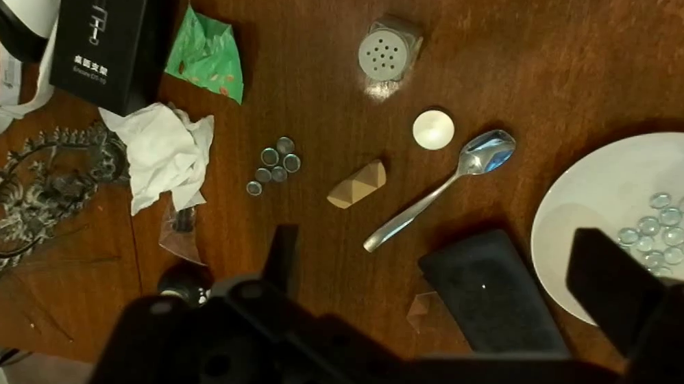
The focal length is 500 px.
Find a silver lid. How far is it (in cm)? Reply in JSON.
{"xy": [433, 129], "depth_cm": 51.1}
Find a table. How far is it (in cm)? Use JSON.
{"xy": [512, 64], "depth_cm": 48.2}
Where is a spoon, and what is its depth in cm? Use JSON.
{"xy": [475, 158], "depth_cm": 50.3}
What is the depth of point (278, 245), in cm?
13.6
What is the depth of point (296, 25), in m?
0.51
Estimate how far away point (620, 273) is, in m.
0.13
